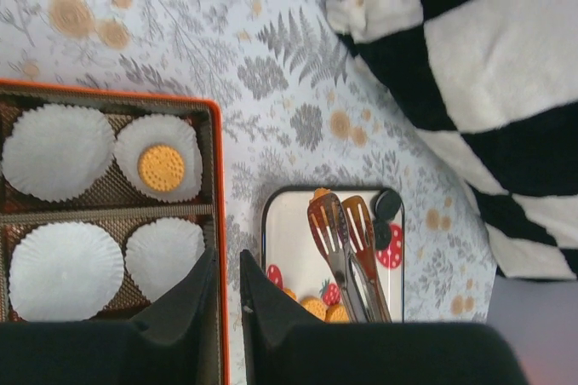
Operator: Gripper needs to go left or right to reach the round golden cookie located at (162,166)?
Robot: left
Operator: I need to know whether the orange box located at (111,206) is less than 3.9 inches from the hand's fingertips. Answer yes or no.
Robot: no
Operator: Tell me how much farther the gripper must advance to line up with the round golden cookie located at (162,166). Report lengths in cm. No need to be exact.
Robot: approx. 19 centimetres
